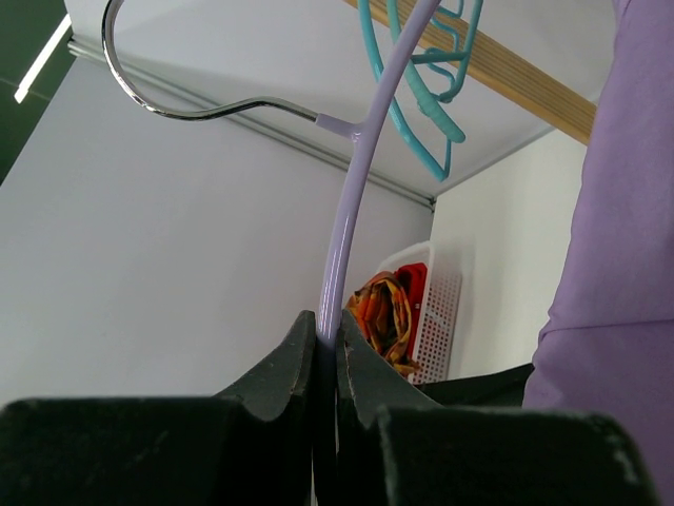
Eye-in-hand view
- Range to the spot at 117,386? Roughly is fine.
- 81 centimetres
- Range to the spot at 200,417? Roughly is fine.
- 3 centimetres
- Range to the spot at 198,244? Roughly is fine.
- 93 centimetres
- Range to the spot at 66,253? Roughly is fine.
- 82 centimetres
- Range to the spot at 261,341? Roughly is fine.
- 94 centimetres
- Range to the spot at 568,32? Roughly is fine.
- 62 centimetres
